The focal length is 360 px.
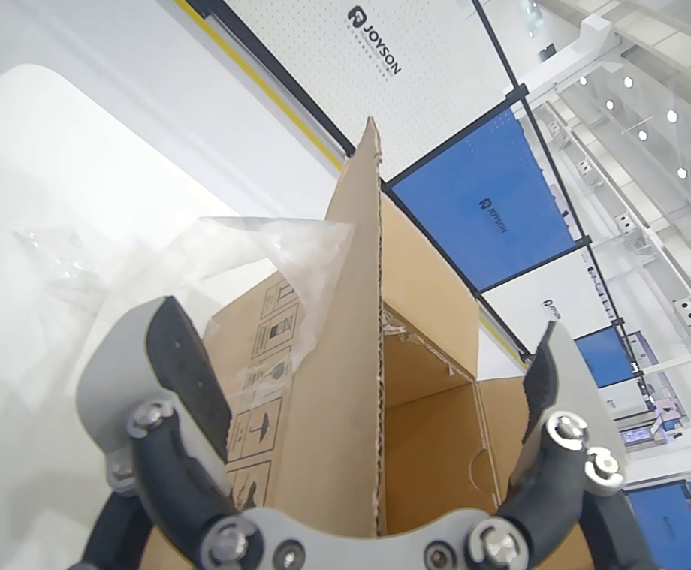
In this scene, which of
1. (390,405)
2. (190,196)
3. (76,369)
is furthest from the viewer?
(390,405)

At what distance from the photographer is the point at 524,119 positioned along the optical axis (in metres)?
2.24

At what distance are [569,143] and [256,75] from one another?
5749 millimetres

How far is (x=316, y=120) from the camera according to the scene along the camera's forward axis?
2.27 meters

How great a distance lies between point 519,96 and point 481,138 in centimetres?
31.3

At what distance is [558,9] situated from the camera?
510.3 cm

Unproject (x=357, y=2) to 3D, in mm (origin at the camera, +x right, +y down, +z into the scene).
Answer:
(56, -1445, 1858)

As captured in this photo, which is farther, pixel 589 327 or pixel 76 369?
pixel 589 327

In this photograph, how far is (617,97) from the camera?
5.48m

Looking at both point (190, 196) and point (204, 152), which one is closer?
point (190, 196)

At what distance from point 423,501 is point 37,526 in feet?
1.23

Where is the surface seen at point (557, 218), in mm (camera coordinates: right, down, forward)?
(1611, -510, 2657)

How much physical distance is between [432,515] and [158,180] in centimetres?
50.3

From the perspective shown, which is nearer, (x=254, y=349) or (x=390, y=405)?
(x=254, y=349)

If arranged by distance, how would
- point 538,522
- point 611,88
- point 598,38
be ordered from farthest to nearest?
point 611,88 → point 598,38 → point 538,522

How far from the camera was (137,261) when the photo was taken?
1.156 ft

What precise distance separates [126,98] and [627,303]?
6744 millimetres

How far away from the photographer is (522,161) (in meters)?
2.38

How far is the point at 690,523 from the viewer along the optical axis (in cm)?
360.2

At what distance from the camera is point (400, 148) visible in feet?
7.95

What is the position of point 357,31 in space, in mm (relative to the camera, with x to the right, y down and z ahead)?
(60, -1355, 1952)

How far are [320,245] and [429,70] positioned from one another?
2.29m

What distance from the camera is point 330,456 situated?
12.7cm
